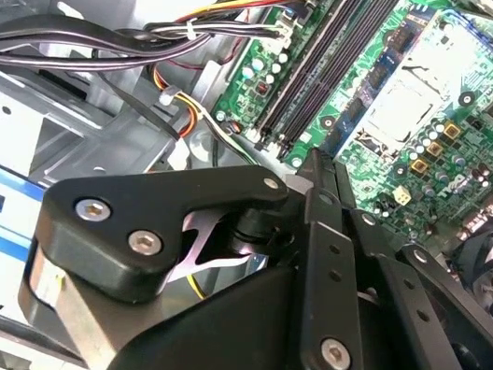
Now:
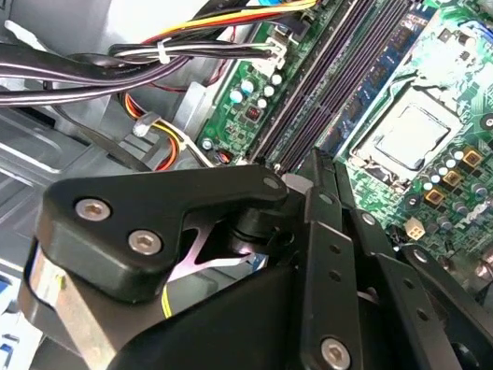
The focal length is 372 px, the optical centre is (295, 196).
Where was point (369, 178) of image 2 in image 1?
[362, 149]
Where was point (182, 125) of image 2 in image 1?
[199, 98]
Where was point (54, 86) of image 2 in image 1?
[100, 54]
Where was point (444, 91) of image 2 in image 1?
[427, 71]
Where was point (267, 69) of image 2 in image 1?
[275, 48]
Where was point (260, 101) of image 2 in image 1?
[268, 77]
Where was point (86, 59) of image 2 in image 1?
[129, 33]
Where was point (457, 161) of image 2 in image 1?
[438, 133]
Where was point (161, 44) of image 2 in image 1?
[190, 22]
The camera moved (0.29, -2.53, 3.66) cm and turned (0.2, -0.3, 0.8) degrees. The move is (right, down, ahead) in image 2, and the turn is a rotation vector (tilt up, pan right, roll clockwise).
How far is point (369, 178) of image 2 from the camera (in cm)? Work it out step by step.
In image 1: (362, 149)
Lens distortion: small
Corrected for the turn = (362, 149) rotated by (-0.2, 0.3, -0.8) degrees = (363, 149)
Shift in y = 149 - 178 = -29 px
Pixels from centre = 149 - 196 = -47 px
Depth = (focal length · move down - pixels from centre · move ahead) / shift = (372 · (-2.53) - (-47) · 3.66) / (-29) = (-941.16 - (-172.02)) / (-29) = -769.14 / (-29) = 26.5 cm
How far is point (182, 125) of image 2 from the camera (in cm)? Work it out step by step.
In image 1: (199, 98)
Lens distortion: small
Corrected for the turn = (199, 98) rotated by (-0.2, 0.3, -0.8) degrees = (200, 101)
Shift in y = 101 - 125 = -24 px
Pixels from centre = 101 - 196 = -95 px
Depth = (focal length · move down - pixels from centre · move ahead) / shift = (372 · (-2.53) - (-95) · 3.66) / (-24) = (-941.16 - (-347.7)) / (-24) = -593.46 / (-24) = 24.7 cm
